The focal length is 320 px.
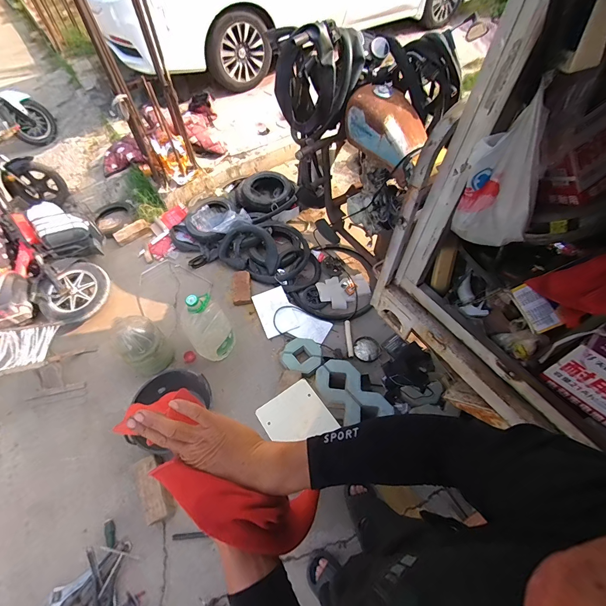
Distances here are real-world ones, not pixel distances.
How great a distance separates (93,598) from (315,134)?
84.98 inches

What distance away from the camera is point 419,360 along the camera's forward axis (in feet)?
5.451

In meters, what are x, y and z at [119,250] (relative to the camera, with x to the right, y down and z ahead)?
(-1.229, -0.349, 2.130)

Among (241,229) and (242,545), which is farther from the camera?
(241,229)

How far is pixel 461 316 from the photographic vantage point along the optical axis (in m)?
1.020

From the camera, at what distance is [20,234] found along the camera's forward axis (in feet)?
6.367

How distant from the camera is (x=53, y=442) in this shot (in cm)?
152.2

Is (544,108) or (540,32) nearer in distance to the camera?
(540,32)

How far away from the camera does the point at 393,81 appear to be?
1.441m

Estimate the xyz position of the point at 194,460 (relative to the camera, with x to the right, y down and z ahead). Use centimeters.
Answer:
(-13.1, 19.1, 38.6)

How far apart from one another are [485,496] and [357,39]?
5.439ft

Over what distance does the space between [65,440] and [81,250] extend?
1.084 m

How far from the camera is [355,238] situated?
179.6 centimetres

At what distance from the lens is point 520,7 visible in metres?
0.524

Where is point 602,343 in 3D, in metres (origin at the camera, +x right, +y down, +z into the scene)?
(0.694, 0.094, 0.738)

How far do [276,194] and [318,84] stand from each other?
93.7 cm

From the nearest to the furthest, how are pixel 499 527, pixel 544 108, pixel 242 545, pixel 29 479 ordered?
pixel 499 527 < pixel 242 545 < pixel 544 108 < pixel 29 479

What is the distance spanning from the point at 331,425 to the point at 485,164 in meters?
0.952

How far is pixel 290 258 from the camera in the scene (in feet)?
6.700

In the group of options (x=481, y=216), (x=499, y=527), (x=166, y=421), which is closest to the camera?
(x=499, y=527)

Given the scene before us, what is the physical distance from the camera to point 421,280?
1074mm

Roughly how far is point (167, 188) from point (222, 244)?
2.071 feet

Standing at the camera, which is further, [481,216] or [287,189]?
[287,189]
